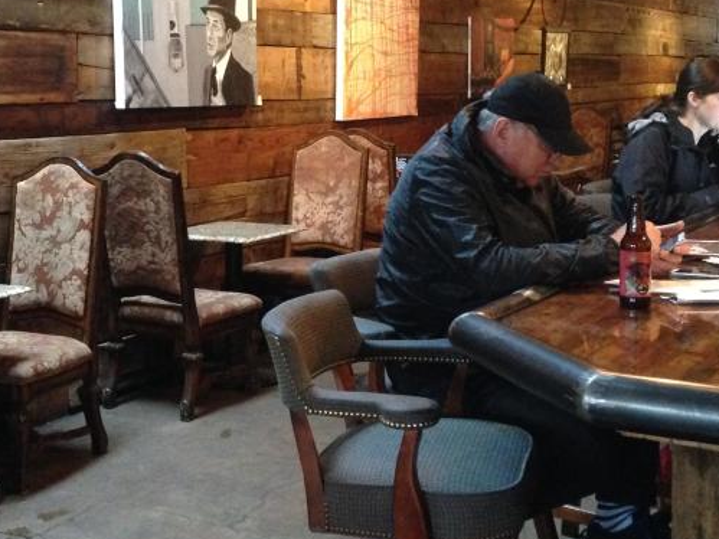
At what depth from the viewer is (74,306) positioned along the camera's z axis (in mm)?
4161

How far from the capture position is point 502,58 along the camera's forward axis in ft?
27.0

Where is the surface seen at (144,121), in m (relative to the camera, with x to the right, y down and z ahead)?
(-0.98, -0.68, 5.01)

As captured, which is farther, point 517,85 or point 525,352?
point 517,85

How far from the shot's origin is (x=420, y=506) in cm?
210

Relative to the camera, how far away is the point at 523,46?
8628 millimetres

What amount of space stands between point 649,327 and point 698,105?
2380 millimetres

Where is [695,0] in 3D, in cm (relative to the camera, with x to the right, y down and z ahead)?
(375, -303, 1276)

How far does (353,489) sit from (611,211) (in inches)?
115

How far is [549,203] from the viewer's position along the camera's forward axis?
330 centimetres

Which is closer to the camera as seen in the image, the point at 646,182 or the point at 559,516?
the point at 559,516

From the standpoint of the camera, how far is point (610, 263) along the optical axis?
2.89m

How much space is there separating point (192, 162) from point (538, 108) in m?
2.81

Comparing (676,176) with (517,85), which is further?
(676,176)

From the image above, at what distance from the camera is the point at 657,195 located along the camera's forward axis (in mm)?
4300

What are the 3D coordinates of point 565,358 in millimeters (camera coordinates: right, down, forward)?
(354, 152, 1989)

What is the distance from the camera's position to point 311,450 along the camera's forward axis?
2.18 meters

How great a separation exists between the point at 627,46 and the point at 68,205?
7742 millimetres

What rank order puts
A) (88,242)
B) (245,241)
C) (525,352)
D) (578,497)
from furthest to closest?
(245,241)
(88,242)
(578,497)
(525,352)

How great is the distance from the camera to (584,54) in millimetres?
9806

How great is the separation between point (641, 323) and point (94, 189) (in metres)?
2.41

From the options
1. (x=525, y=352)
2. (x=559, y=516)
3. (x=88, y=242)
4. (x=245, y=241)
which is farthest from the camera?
(x=245, y=241)

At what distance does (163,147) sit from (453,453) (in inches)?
125
